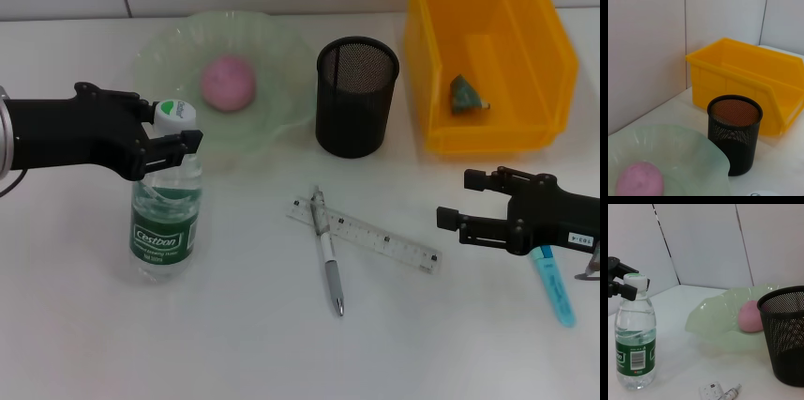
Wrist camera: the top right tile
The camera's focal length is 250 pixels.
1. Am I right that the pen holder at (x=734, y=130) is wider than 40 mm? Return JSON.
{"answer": true}
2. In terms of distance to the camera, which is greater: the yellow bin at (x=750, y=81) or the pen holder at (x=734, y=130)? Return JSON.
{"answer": "yellow bin"}
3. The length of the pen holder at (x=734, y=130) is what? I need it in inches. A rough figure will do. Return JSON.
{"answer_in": 5}
